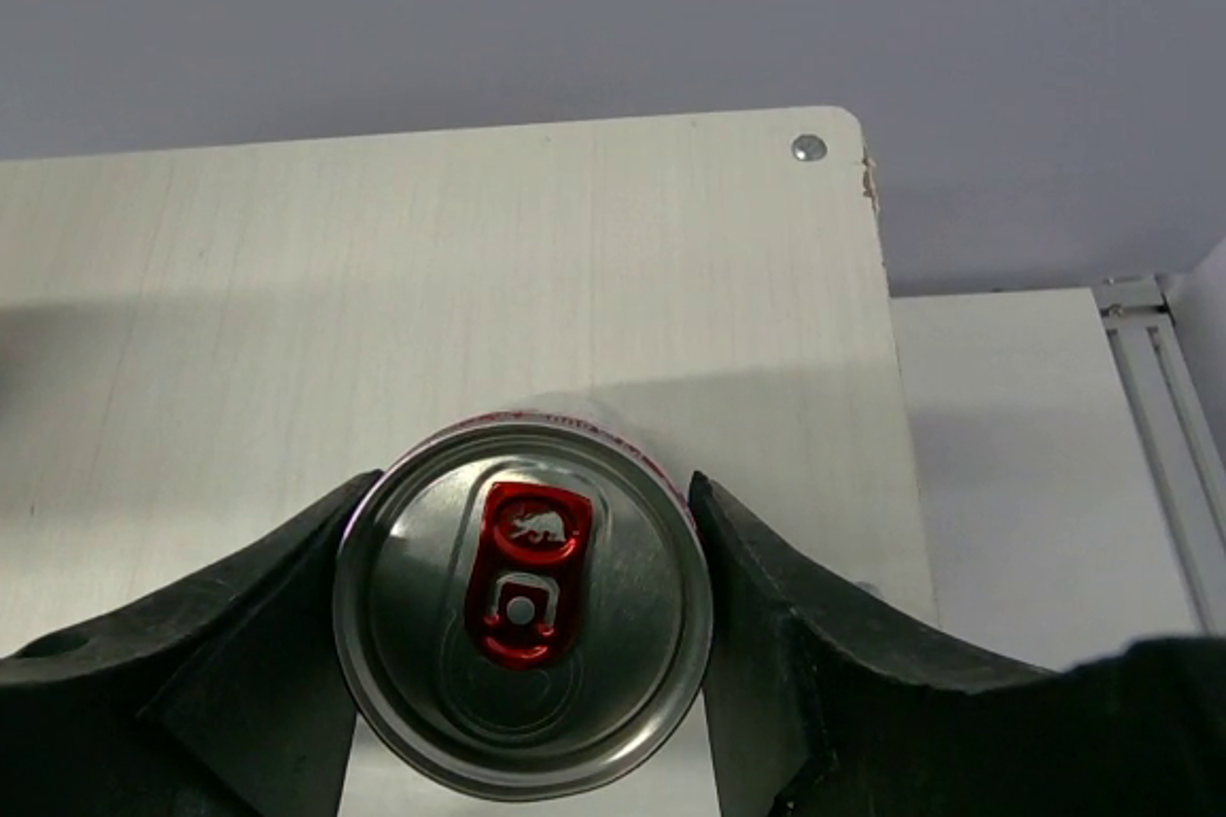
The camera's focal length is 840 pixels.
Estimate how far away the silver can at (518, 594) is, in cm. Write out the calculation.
Actual size ≈ 5.4 cm
Opposite edges: (474, 418), (568, 793)
Size in pixels = √((568 − 474)² + (793 − 418)²) = 387 px
Distance = focal length × actual size ÷ size in pixels = 840 × 5.4 ÷ 387 = 11.7 cm
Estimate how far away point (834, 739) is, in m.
0.064
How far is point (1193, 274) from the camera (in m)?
0.624
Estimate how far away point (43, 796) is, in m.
0.057
